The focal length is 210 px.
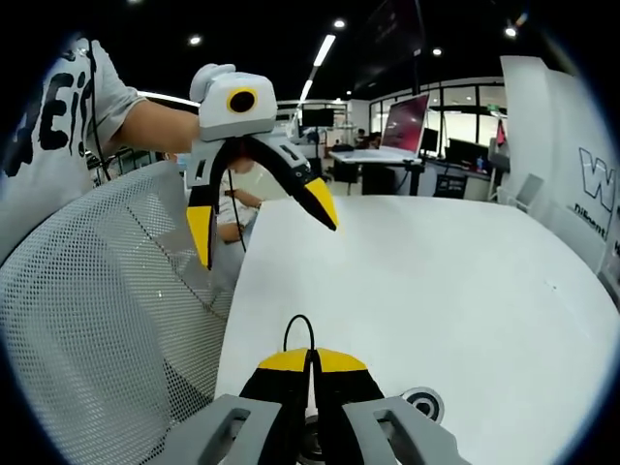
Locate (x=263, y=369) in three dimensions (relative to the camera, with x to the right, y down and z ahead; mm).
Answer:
(-22, 55, 78)

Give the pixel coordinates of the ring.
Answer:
[298, 330]

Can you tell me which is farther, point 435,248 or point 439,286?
point 435,248

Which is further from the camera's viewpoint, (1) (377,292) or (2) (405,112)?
(2) (405,112)

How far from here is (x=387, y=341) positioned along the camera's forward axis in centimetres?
17.2

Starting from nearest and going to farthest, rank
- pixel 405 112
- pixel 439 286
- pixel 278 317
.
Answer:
pixel 278 317 → pixel 439 286 → pixel 405 112

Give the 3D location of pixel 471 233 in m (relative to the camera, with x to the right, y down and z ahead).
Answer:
(0.350, -0.026, 0.353)

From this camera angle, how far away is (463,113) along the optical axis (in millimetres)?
2067

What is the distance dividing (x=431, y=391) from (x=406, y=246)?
24.4cm

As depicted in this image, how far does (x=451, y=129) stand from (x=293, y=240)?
3.66 meters

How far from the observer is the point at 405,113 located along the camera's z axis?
56.4 centimetres

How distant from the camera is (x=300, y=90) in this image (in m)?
3.59

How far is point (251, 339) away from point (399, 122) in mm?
795

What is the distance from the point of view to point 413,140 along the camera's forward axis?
1.714 ft

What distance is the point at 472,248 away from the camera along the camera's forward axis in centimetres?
30.3

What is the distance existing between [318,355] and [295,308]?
121 mm

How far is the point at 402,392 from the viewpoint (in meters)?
0.12

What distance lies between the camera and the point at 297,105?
3.96 m
